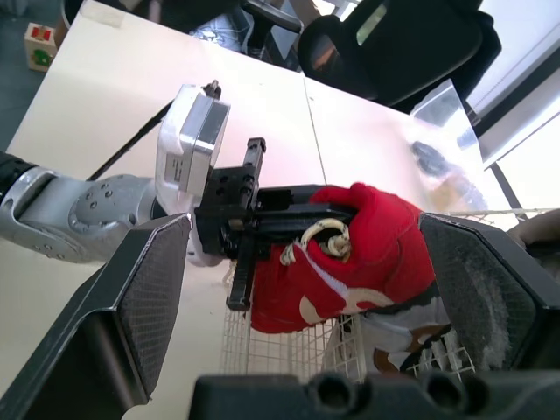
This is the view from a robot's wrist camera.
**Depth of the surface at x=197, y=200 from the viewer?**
18.0 centimetres

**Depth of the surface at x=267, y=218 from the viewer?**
19.5 centimetres

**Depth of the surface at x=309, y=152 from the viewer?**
54.9 centimetres

